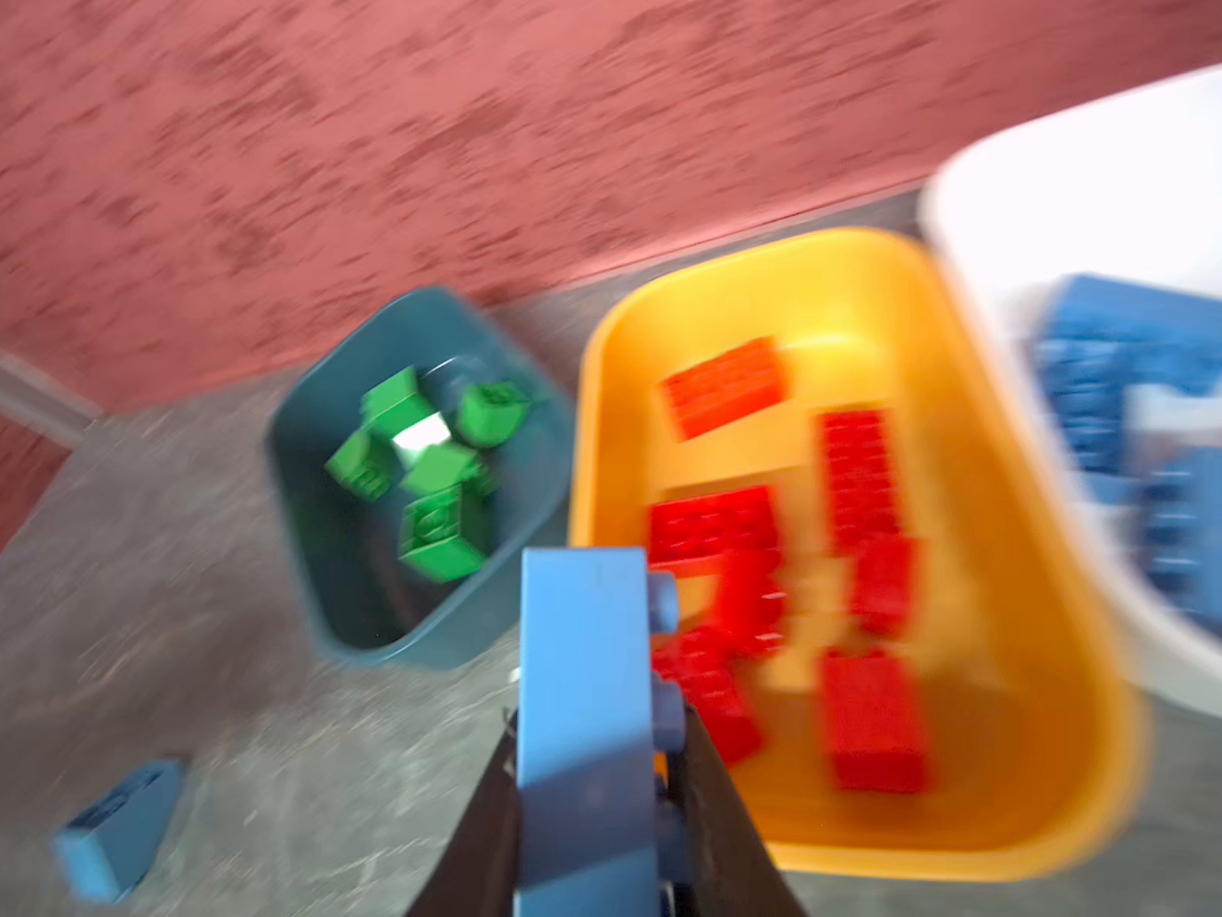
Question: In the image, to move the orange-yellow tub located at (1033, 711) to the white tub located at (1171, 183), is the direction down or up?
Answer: up

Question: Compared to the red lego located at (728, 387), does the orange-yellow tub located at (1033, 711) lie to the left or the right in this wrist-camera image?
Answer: right

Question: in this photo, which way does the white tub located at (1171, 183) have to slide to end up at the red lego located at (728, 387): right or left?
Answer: left

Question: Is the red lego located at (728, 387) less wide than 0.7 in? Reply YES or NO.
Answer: NO

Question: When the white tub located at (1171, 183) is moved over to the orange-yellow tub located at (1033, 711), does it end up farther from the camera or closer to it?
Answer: closer

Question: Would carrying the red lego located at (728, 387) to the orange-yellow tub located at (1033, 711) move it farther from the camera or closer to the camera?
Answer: closer

